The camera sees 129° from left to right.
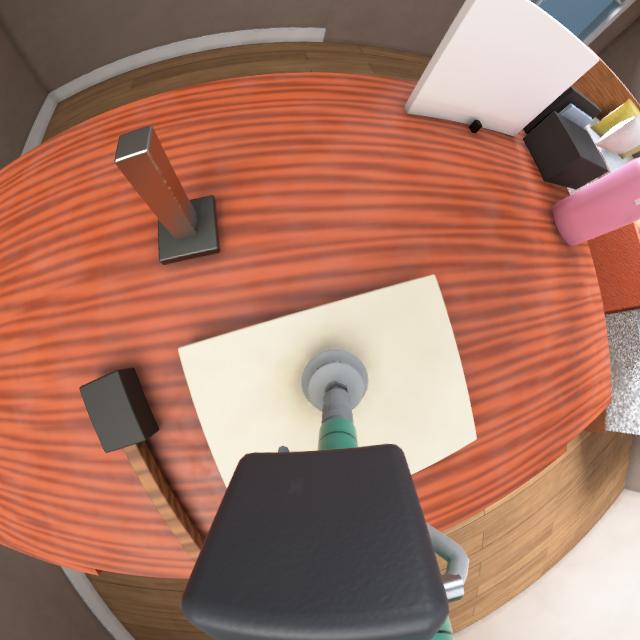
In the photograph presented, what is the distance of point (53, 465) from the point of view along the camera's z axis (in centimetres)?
18.0

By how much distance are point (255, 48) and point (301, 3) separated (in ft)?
1.399

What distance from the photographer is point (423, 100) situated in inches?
10.37

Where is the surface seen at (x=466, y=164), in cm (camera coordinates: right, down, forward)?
(18.9, -20.1, 29.4)

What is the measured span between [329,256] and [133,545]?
0.365 metres

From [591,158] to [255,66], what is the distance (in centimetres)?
171.6

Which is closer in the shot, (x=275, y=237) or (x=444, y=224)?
(x=275, y=237)

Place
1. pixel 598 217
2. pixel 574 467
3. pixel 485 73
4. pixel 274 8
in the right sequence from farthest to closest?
1. pixel 574 467
2. pixel 274 8
3. pixel 598 217
4. pixel 485 73

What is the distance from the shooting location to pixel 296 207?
0.823 ft

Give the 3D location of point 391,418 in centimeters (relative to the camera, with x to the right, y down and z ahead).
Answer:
(5.7, 7.8, 21.1)

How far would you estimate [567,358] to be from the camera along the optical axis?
0.289 m

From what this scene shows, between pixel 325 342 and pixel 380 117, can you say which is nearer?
pixel 325 342

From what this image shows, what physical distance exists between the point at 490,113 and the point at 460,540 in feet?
5.483

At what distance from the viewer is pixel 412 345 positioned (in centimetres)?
22.0

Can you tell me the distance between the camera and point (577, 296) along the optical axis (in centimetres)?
30.6

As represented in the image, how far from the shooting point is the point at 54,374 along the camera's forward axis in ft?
0.638

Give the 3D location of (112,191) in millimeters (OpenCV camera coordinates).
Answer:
(-222, -137, 224)

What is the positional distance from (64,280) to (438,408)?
0.382m

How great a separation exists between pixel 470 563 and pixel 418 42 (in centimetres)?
339.4

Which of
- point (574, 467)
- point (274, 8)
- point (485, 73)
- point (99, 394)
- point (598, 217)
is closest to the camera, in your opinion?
point (99, 394)

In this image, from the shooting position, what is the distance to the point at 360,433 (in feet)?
0.676

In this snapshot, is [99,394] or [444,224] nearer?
[99,394]

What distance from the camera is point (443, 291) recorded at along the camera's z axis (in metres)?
0.264
